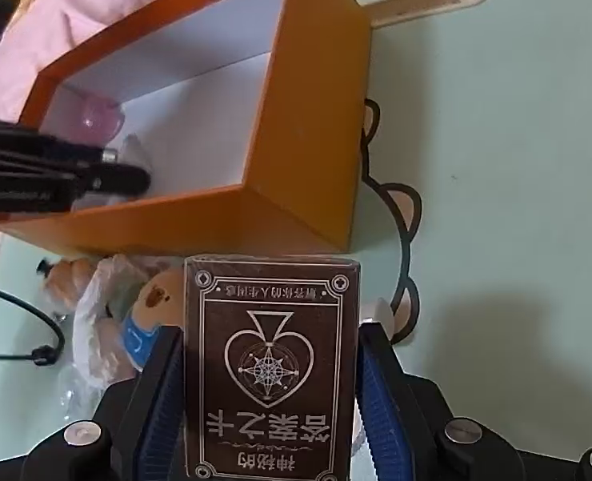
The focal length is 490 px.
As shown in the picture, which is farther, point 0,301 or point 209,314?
point 0,301

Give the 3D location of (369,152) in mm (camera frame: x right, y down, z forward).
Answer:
(32, -38, 213)

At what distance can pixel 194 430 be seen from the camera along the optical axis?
0.110 m

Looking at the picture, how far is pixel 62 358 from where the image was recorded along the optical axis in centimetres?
29.8

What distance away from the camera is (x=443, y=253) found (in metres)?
0.180

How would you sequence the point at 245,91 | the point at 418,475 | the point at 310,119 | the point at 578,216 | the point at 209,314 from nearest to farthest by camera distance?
the point at 418,475, the point at 209,314, the point at 578,216, the point at 310,119, the point at 245,91

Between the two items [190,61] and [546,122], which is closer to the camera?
[546,122]

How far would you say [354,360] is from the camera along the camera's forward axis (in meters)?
0.110

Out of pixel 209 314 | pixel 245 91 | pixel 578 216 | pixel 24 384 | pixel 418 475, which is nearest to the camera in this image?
pixel 418 475

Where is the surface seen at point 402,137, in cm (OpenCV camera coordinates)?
(4.6, -4.4, 20.6)

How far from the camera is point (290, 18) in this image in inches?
6.94

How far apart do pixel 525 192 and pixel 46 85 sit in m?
0.320

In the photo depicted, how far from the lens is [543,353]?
147mm

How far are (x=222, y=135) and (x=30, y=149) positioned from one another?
0.119 m

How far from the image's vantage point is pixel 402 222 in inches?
7.63

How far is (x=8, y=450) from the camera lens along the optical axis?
1.012 feet

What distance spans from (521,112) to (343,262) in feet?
0.377

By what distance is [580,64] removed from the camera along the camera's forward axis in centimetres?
16.6

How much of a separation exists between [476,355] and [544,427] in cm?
3.6

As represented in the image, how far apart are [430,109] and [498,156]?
4.0 centimetres

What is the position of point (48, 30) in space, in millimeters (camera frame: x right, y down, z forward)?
(-373, -316, 628)

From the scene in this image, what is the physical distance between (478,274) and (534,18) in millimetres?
117

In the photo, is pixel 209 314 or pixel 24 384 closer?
pixel 209 314
